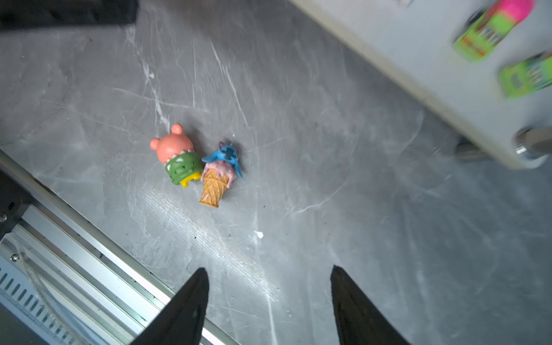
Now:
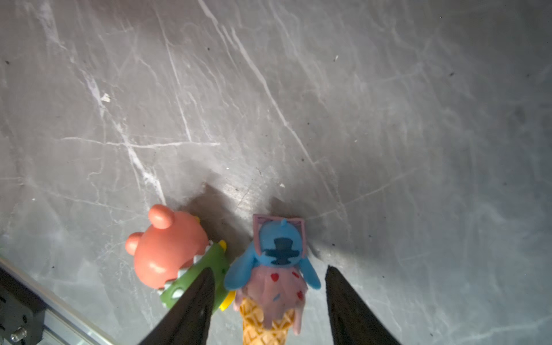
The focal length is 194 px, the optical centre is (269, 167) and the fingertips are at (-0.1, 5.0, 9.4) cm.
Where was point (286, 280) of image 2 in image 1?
[228, 165]
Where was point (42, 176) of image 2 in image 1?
[84, 105]
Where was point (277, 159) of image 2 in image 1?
[233, 123]
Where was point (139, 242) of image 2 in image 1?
[159, 141]
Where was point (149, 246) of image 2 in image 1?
[168, 141]
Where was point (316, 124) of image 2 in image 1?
[252, 112]
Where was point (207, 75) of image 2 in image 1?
[210, 81]
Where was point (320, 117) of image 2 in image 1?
[254, 110]
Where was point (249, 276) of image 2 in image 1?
[213, 160]
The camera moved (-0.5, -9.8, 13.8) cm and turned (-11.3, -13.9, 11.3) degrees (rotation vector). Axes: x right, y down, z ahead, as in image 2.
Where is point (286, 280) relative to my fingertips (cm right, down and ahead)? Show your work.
Match in image 1: (228, 165)
Lens distortion: small
Corrected for the turn = (228, 165) rotated by (11.3, 13.9, -11.3) degrees = (272, 130)
Shift in y = 130 - 280 = -150 px
Pixels from centre = 130 - 167 = -37 px
Depth = (focal length × move down - pixels from centre × move ahead) / shift = (194 × (-9.8) - (-37) × 13.8) / (-150) = (-1901.2 - (-510.6)) / (-150) = -1390.6 / (-150) = 9.3 cm
Right of the camera ≈ 0.8 cm
Down from the camera ≈ 5.1 cm
From the fingertips = (right, down, depth) - fingertips = (0.8, 5.1, 9.3) - (-0.1, 5.0, 9.4) = (0.9, 0.1, -0.1) cm
Between the fingers? yes
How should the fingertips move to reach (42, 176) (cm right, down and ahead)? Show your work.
Match in image 1: (84, 105)
Lens distortion: small
Corrected for the turn = (84, 105) rotated by (11.3, 13.9, -11.3) degrees = (140, 105)
Shift in x = 140 - 42 = 98 px
Pixels from centre = 140 - 269 = -129 px
Depth = (focal length × move right - pixels from centre × move ahead) / shift = (194 × (-0.5) - (-129) × 13.8) / 98 = (-97 - (-1780.2)) / 98 = 1683.2 / 98 = 17.2 cm
Right of the camera = (x - centre x) × depth / focal length = (42 - 269) × 17.2 / 194 = -20.1 cm
Down from the camera = (y - centre y) × depth / focal length = (176 - 167) × 17.2 / 194 = 0.8 cm
From the fingertips = (right, down, depth) - fingertips = (-20.1, 0.8, 17.2) - (-0.1, 5.0, 9.4) = (-20.0, -4.2, 7.8) cm
Between the fingers? no
